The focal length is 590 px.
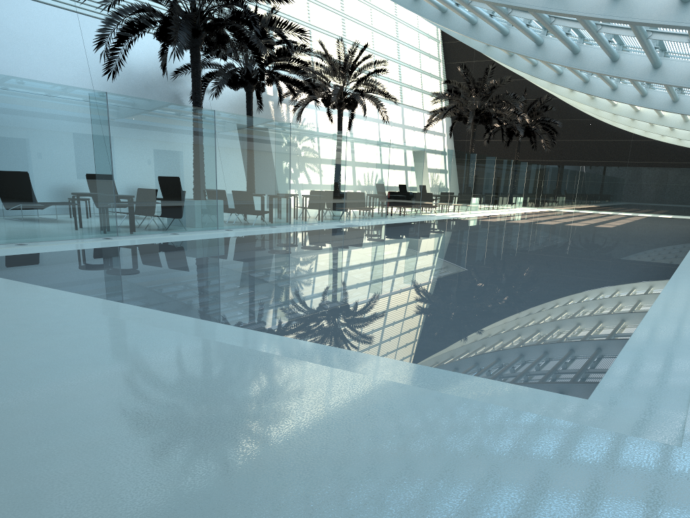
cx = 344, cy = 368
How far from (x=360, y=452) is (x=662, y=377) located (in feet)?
8.74

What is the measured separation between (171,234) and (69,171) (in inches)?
97.4

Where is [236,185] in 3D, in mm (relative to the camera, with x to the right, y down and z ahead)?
(-2649, -4457, 14300)

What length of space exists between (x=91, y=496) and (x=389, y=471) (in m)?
1.26

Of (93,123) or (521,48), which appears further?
(521,48)

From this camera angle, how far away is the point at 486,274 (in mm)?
9037

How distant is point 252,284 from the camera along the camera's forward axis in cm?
741

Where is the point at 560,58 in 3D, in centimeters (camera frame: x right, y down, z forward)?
(541, -776, 1472)

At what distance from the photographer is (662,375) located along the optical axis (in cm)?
430

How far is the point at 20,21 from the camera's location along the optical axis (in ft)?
52.6

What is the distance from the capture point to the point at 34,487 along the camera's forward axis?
2.41 meters

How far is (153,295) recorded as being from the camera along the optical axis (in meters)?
6.52

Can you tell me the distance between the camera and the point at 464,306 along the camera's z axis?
6564 millimetres

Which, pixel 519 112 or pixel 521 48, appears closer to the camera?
pixel 521 48

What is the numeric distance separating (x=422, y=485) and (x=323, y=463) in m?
0.47

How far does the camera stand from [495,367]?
440 centimetres

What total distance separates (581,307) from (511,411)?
392cm

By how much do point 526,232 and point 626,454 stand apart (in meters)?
16.1

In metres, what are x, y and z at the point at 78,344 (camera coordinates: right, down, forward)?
(-1.99, -0.17, 4.39)

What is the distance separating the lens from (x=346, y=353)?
15.0 feet

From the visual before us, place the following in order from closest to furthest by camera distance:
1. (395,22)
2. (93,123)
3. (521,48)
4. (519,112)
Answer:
(93,123), (521,48), (519,112), (395,22)

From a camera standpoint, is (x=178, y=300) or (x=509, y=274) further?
(x=509, y=274)

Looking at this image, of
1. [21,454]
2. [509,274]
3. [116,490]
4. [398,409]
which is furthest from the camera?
[509,274]
